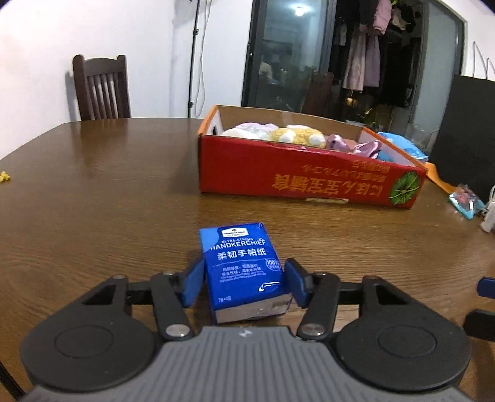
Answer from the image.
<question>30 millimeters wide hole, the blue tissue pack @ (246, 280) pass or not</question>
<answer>No</answer>
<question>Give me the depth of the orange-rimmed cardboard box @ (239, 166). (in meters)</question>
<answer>Roughly 0.247 meters.</answer>
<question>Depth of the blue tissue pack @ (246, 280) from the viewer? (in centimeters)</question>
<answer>The blue tissue pack @ (246, 280) sits about 12.9 centimeters away.</answer>
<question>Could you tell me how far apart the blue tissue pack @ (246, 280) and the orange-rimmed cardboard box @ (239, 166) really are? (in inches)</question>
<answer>Around 5.7 inches, point to point.</answer>
